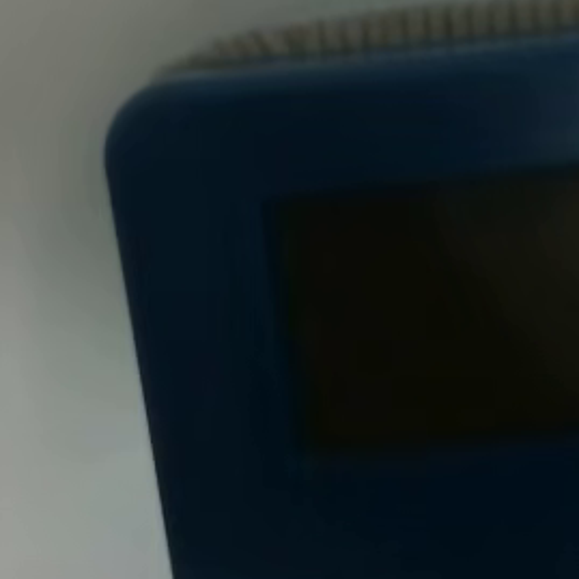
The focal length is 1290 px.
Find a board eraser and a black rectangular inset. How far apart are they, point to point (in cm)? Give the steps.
Board eraser: at (493, 414), depth ≈ 9.7 cm
Black rectangular inset: at (481, 295), depth ≈ 9.5 cm
Gap in the image plane ≈ 0.9 cm
Depth gap = 9.7 - 9.5 = 0.2 cm
Distance = sqrt(gap in the image plane^2 + depth gap^2) = sqrt(0.9^2 + 0.2^2) = 0.9 cm
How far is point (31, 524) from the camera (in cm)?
12.0
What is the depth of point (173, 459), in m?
0.10
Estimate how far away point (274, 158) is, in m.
0.09
